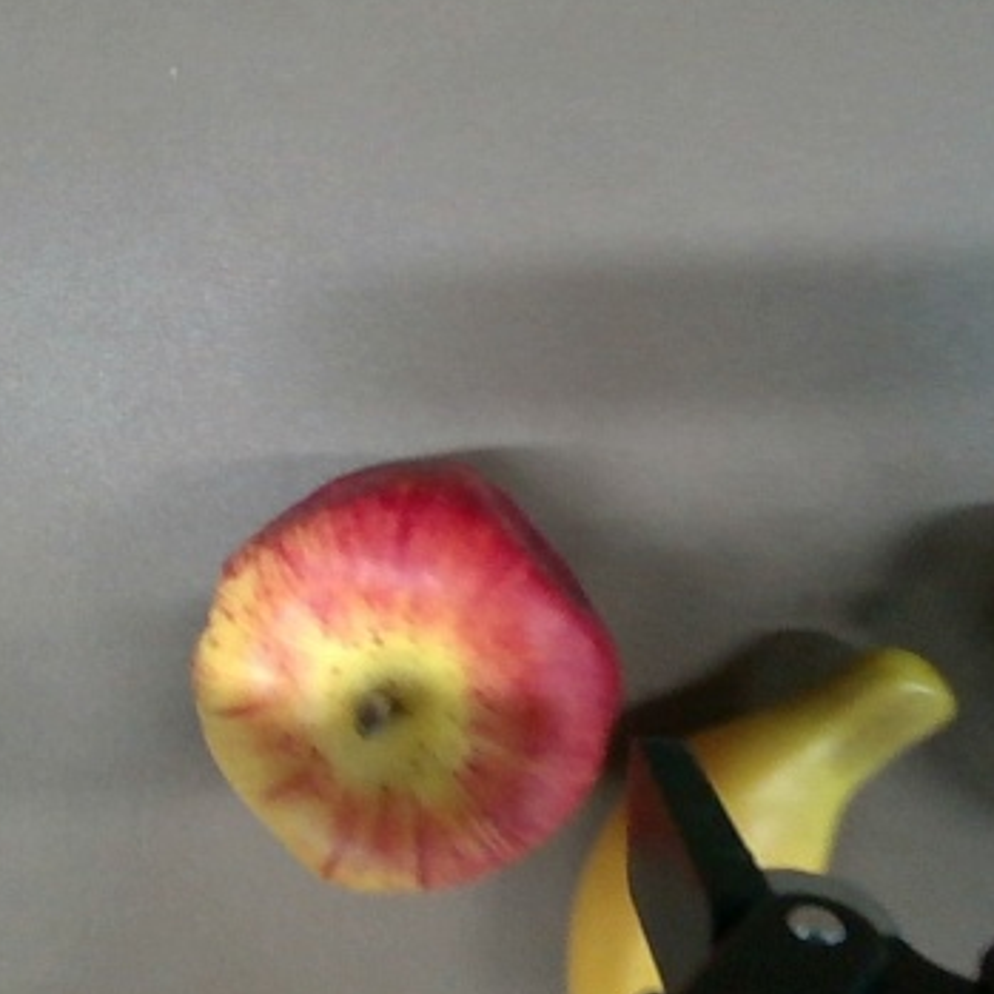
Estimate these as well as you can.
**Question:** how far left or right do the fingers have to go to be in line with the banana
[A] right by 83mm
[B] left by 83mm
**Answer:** [A]

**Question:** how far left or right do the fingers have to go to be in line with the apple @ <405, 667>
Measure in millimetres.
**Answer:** right by 15mm

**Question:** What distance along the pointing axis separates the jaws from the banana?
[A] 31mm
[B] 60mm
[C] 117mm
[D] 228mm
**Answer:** [A]

